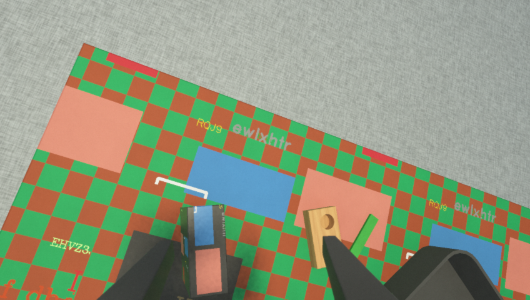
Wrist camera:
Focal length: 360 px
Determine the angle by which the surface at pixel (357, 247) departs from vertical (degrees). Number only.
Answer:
89
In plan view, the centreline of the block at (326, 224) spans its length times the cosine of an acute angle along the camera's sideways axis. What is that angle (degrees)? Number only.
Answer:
81
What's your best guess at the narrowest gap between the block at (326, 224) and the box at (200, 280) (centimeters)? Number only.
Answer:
12.8
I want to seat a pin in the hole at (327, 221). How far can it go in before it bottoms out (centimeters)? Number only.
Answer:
1.5
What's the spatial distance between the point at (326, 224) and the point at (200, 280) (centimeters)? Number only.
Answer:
21.4
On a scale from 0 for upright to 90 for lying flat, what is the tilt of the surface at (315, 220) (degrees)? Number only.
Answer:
90
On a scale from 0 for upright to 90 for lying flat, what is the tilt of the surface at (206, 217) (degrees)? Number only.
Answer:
90
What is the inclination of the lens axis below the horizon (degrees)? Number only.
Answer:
71
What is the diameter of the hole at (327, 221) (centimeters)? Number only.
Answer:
2.0
